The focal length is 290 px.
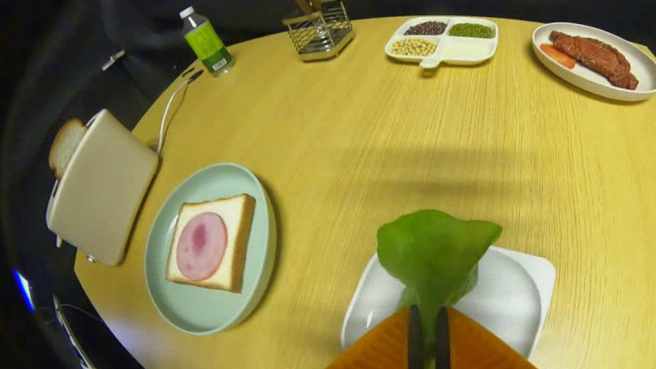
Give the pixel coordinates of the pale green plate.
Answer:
(162,299)

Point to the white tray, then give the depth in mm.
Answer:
(519, 299), 159 mm

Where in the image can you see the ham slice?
[202,245]

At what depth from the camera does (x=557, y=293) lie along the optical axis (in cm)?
15.0

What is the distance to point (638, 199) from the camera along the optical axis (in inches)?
5.75

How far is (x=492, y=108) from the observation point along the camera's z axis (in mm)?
270

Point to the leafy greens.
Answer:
[434, 254]

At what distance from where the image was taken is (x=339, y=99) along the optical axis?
1.238ft

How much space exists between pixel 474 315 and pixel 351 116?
280mm

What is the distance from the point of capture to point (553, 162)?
0.681 feet

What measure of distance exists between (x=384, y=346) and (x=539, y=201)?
7.59 inches

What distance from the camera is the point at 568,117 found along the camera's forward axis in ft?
0.734

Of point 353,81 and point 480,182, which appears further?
point 353,81

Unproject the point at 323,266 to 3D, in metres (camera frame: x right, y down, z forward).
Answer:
(-0.007, 0.082, 0.253)

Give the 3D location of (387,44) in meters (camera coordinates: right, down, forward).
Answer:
(0.071, -0.243, 0.388)

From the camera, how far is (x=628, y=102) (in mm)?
196

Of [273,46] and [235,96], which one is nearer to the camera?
[235,96]

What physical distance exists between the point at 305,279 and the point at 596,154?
1.023 ft

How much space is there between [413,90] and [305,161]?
16.3 cm

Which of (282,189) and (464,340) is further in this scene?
(282,189)

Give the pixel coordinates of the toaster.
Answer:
(99, 188)

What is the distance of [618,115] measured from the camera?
0.642 feet
